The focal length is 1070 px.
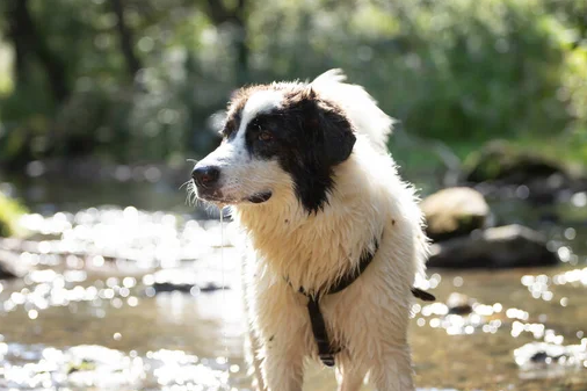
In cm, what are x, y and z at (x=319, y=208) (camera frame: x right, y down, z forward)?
(12, 6, 507)

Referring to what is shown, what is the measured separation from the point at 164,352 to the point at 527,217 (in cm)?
886

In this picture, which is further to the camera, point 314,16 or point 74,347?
point 314,16

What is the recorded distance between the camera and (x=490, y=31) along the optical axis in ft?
83.0

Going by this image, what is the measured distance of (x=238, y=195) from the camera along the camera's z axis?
490 cm

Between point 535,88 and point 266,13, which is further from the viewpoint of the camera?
point 266,13

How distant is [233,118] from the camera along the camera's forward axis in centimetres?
516

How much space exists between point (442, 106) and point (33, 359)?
1855 centimetres

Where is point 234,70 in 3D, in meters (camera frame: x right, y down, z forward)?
(-1.39, -2.97, 25.24)

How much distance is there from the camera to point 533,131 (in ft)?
77.1

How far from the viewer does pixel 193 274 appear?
1112 cm

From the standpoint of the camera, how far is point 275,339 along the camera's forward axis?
17.4ft

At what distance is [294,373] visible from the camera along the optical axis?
17.5 ft

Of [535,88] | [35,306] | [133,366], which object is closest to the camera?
[133,366]

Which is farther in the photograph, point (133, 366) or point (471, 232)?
point (471, 232)

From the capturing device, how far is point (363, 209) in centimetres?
518

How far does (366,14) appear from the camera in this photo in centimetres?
2772

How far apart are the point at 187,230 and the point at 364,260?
1003 centimetres

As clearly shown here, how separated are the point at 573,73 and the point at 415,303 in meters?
12.4

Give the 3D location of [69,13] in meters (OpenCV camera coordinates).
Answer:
(-7.11, -5.77, 33.58)

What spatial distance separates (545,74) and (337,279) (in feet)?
65.8

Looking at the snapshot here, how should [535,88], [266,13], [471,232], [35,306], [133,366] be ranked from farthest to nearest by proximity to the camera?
[266,13] → [535,88] → [471,232] → [35,306] → [133,366]

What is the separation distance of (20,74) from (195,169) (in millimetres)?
31481
